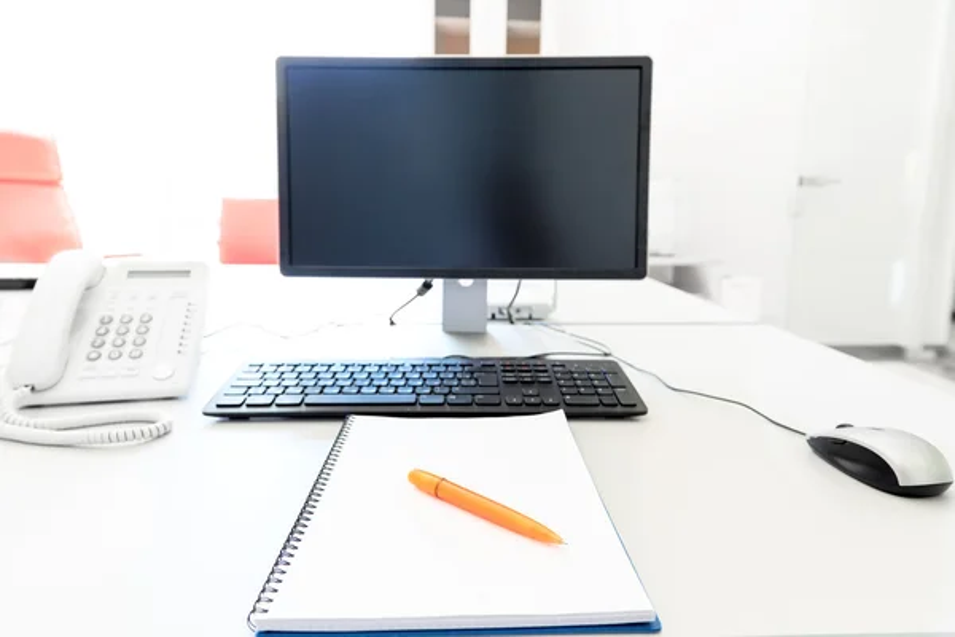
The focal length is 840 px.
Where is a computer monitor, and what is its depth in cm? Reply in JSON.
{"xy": [465, 166], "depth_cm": 105.7}
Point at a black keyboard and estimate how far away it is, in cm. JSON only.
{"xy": [428, 387], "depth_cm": 88.9}
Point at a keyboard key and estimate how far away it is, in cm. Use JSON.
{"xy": [360, 400], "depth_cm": 85.5}
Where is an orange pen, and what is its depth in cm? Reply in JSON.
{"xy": [483, 507], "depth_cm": 65.1}
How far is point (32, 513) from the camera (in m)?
0.67
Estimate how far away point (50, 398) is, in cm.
86.3
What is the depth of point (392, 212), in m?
1.06
